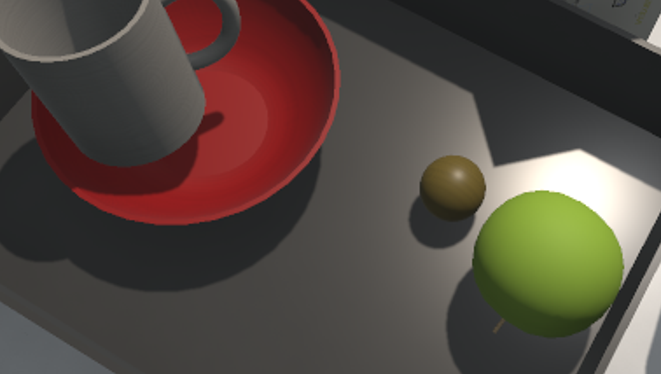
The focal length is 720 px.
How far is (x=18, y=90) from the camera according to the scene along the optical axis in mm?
504

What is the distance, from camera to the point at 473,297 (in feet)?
1.37

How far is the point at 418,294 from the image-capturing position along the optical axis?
16.62 inches

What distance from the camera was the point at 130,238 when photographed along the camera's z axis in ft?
1.50

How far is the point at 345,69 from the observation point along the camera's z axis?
0.49m

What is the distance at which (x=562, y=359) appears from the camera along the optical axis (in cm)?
39.5

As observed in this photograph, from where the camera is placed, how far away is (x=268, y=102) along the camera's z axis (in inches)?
19.03
